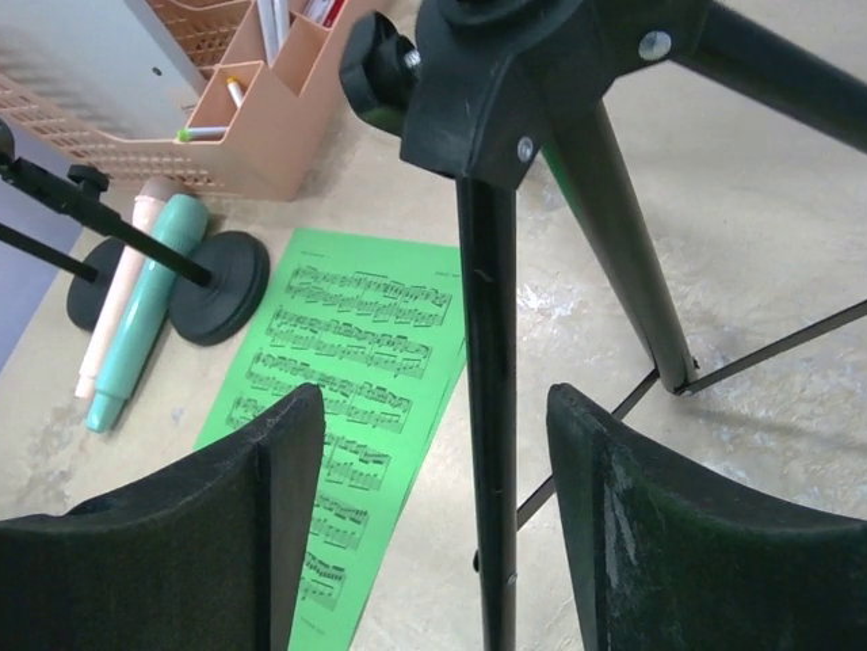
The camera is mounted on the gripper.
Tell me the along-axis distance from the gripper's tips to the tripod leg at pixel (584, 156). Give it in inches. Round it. about 2 in
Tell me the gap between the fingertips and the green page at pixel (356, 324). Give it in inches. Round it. about 12 in
